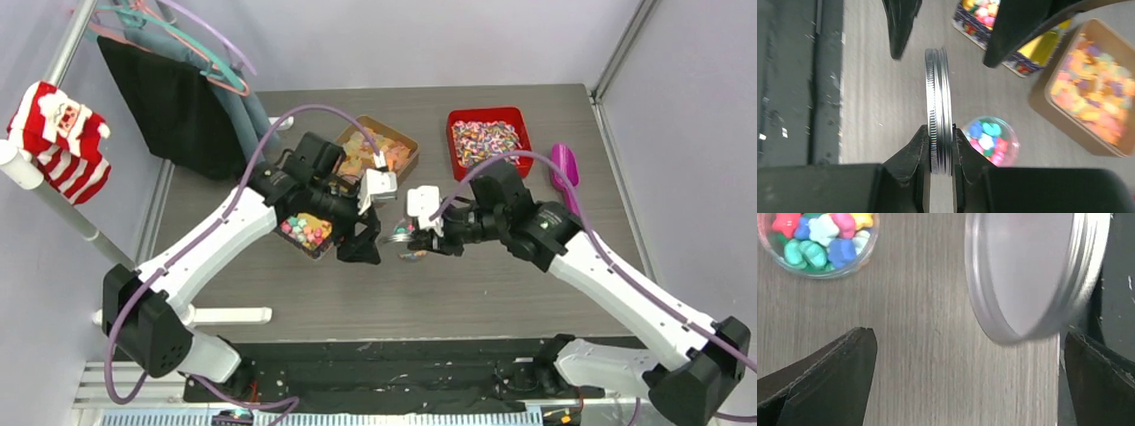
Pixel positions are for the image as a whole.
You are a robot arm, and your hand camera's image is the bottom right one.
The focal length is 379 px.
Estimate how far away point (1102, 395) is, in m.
0.104
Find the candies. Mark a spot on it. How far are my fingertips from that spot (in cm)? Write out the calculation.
Where the fingertips would meet: at (968, 336), depth ≈ 14.9 cm
Candies: at (823, 229), depth ≈ 27.7 cm
Forward = object depth − fingertip depth = 27.7 − 14.9 = 12.8 cm
Right of the fingertips ≈ -10.9 cm
Down from the fingertips ≈ -6.3 cm
Straight-line distance = √(forward² + right² + down²) = √(12.8² + (-10.9)² + (-6.3)²) = 18.0 cm
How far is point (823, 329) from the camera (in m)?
0.318
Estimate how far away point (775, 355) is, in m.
0.310
